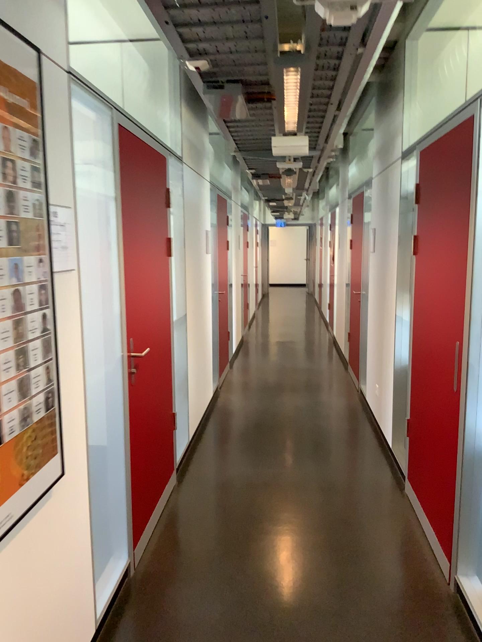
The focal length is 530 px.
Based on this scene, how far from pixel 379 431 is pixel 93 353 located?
286cm

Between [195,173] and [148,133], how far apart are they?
178 centimetres

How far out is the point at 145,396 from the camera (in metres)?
2.83

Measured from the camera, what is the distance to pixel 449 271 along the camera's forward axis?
255 cm

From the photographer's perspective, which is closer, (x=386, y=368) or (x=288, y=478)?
(x=288, y=478)

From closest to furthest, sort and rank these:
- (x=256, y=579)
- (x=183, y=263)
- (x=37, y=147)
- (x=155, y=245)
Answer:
(x=37, y=147) → (x=256, y=579) → (x=155, y=245) → (x=183, y=263)

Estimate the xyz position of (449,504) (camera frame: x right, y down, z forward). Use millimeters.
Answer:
(950, 864, 2426)

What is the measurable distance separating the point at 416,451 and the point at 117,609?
5.70 feet

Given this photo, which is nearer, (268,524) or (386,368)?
(268,524)

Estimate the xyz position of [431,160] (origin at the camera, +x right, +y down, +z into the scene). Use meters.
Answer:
(0.92, -0.74, 2.57)

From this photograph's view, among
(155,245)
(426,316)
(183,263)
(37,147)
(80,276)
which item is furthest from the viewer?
(183,263)

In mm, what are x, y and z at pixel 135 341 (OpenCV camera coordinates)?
(-523, 136, 2680)

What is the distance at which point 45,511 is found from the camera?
1635 mm

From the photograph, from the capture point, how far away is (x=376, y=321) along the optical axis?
14.1 feet

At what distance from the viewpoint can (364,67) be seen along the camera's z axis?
7.27ft

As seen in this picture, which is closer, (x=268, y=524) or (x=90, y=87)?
(x=90, y=87)

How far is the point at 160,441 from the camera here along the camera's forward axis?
3.14 meters

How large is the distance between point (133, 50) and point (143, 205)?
1697 millimetres

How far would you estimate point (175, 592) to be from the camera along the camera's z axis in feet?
8.03

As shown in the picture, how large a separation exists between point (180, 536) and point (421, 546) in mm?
1273

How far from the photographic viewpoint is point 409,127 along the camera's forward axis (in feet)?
12.1

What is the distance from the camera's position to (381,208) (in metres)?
4.14

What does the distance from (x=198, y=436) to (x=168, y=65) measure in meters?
2.86
